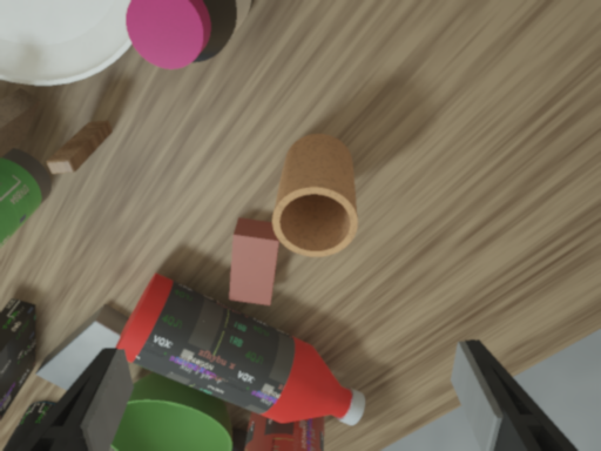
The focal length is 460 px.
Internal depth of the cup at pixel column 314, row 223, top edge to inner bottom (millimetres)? 67
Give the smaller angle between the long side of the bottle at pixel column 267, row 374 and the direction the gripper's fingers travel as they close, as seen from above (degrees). 32
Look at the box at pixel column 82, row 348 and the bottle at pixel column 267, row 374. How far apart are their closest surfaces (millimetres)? 19
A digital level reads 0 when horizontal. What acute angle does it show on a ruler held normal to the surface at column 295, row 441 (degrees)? 0
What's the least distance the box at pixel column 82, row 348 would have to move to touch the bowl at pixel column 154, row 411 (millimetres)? 30
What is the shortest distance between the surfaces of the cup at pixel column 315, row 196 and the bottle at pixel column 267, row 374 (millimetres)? 117
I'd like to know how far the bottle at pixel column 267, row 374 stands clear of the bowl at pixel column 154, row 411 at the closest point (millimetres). 27
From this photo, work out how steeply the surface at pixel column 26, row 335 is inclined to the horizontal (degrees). 90
